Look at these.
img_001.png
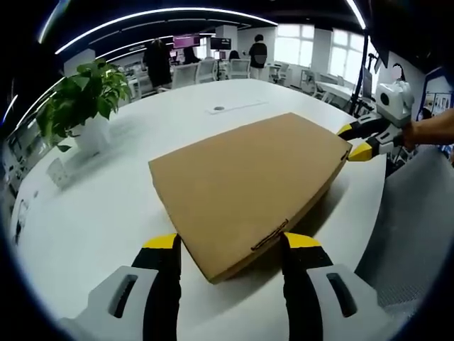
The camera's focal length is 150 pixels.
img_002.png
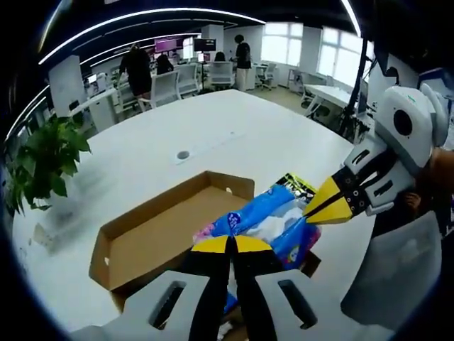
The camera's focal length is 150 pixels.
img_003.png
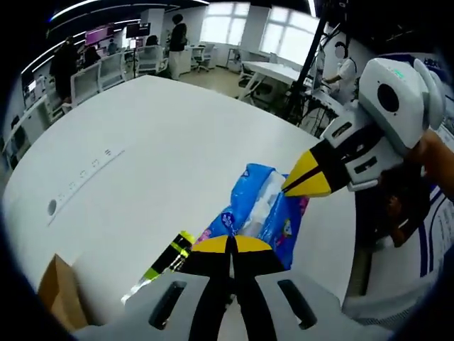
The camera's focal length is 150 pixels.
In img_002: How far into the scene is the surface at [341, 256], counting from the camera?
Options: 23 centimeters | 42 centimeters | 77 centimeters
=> 23 centimeters
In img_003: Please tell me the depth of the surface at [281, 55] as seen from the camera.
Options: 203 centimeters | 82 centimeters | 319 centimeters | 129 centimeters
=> 319 centimeters
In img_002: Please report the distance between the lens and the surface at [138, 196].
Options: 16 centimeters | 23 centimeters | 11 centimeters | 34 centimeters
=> 34 centimeters
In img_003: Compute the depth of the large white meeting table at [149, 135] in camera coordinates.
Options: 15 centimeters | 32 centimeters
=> 32 centimeters
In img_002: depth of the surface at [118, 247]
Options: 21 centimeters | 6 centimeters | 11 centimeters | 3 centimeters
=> 21 centimeters
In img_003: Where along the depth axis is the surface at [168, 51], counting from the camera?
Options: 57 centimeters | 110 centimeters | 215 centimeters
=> 215 centimeters
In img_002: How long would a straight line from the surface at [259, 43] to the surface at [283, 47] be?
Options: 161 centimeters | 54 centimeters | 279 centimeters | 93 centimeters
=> 93 centimeters
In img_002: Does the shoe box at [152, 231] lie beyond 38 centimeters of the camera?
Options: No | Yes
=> No
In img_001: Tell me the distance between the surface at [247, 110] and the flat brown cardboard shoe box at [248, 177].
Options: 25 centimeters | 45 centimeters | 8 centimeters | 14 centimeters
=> 45 centimeters
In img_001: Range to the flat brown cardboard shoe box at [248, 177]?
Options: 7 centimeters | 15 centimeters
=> 15 centimeters
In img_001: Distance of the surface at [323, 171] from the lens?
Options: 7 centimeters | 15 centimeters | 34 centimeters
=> 15 centimeters
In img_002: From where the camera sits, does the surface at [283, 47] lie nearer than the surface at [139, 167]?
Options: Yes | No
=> No
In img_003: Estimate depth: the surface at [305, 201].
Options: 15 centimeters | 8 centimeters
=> 15 centimeters
